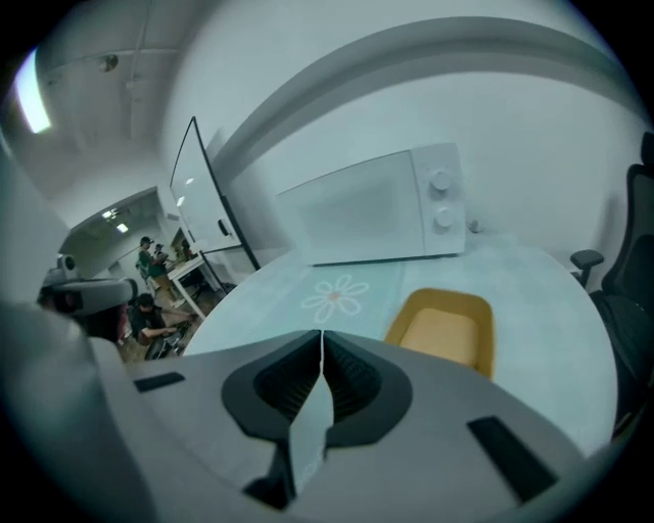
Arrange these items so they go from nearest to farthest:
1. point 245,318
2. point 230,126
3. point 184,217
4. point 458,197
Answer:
point 458,197
point 245,318
point 230,126
point 184,217

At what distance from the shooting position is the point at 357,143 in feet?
1.94

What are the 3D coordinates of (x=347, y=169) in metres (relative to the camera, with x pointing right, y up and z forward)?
(0.049, 0.197, 0.311)

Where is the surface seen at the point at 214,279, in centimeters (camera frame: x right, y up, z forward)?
(-202.6, -38.0, 243.5)

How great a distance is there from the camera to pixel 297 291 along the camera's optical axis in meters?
0.42

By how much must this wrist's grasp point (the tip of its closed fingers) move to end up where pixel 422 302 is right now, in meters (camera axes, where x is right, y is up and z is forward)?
(0.153, -0.014, 0.101)

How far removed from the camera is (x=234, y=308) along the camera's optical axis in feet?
1.44

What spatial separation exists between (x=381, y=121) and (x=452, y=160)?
0.47 m

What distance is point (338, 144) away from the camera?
24.83 inches

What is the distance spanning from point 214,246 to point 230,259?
871 millimetres

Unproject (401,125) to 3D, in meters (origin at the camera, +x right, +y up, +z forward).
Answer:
(0.301, 0.535, 0.468)

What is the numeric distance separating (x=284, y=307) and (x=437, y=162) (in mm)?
468

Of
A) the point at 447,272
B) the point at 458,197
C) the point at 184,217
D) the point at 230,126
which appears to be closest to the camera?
the point at 458,197

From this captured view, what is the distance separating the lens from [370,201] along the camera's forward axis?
0.33m

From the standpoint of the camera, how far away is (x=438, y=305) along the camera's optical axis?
201 mm

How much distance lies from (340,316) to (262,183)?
3.493 ft

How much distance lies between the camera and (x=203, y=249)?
1.51 m

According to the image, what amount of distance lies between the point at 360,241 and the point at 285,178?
74.1 centimetres

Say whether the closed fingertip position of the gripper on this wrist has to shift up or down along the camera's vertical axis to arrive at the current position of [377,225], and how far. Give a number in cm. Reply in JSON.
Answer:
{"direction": "up", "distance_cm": 13.2}

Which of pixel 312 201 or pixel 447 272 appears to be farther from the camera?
pixel 312 201

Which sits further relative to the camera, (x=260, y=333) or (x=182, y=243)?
(x=182, y=243)

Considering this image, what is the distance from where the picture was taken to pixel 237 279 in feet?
7.45

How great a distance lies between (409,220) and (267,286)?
1.535 feet

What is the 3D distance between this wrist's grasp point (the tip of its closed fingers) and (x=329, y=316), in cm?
20.6

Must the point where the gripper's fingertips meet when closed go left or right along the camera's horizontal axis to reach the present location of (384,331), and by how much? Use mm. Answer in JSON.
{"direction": "right", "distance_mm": 103}

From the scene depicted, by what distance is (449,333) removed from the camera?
17.7cm

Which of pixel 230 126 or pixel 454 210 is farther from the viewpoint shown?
pixel 230 126
